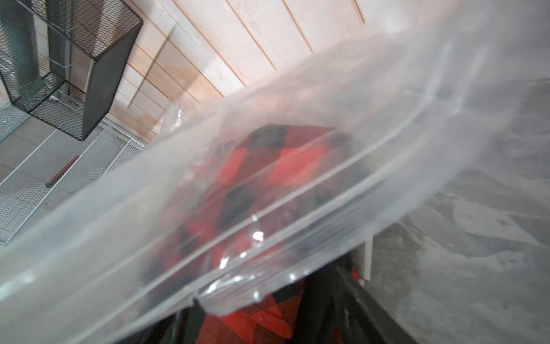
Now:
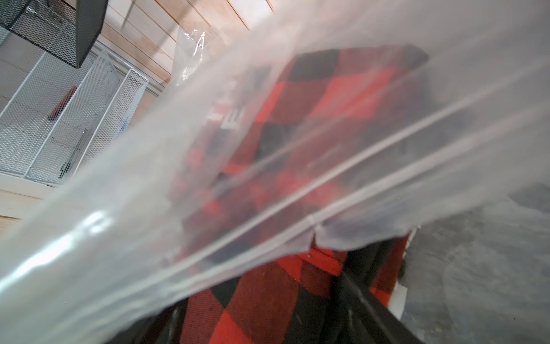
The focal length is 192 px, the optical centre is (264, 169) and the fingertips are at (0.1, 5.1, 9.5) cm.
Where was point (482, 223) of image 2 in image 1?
[419, 270]
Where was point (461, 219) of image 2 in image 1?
[404, 268]
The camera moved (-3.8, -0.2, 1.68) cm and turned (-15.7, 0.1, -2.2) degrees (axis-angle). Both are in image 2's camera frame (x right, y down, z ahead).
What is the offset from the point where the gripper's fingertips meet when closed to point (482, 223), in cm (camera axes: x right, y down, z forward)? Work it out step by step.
In image 1: (419, 270)
Lens distortion: small
Corrected for the turn = (419, 270) rotated by (15.7, -0.1, 2.2) degrees = (401, 215)
Shift in x = 401 − 482 = -81 px
Pixels from centre = 401 − 264 = 137 px
Depth = (focal length × move right − pixels from centre × move ahead) ÷ shift = (192 × (-3.8) − 137 × 1.68) ÷ (-81) = (-729.6 − 230.16) ÷ (-81) = -959.76 ÷ (-81) = 11.8 cm
Right of the camera ≈ 13.5 cm
Down from the camera ≈ 3.1 cm
Offset = (right, down, depth) − fingertips = (13.5, 3.1, 11.8) − (0.1, 5.1, 9.5) = (13.4, -2.0, 2.3) cm
Between the fingers? no
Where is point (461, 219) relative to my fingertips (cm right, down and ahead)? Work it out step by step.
In image 1: (404, 268)
Lens distortion: small
Corrected for the turn = (404, 268) rotated by (15.7, -0.1, 2.2) degrees = (388, 213)
Shift in x = 388 − 461 = -73 px
Pixels from centre = 388 − 264 = 124 px
Depth = (focal length × move right − pixels from centre × move ahead) ÷ shift = (192 × (-3.8) − 124 × 1.68) ÷ (-73) = (-729.6 − 208.32) ÷ (-73) = -937.92 ÷ (-73) = 12.8 cm
Right of the camera ≈ 13.3 cm
Down from the camera ≈ 3.1 cm
Offset = (right, down, depth) − fingertips = (13.3, 3.1, 12.8) − (0.1, 5.1, 9.5) = (13.2, -2.0, 3.3) cm
Between the fingers? no
